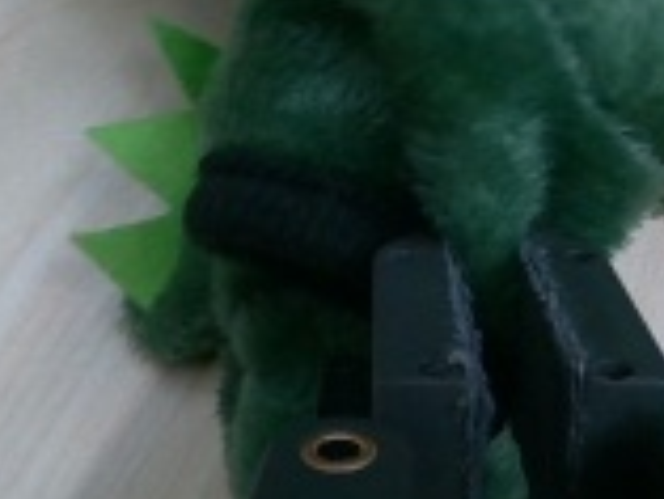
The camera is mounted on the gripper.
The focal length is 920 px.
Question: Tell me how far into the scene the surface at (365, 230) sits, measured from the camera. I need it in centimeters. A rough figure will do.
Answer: 10 centimeters

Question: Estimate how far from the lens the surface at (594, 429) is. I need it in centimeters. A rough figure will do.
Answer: 7 centimeters

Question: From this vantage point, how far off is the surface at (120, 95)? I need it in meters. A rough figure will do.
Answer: 0.17 meters

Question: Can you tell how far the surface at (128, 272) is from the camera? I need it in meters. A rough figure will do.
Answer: 0.16 meters

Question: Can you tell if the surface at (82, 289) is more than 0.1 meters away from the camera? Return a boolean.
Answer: true

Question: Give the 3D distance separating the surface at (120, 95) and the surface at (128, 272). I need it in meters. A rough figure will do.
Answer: 0.04 meters

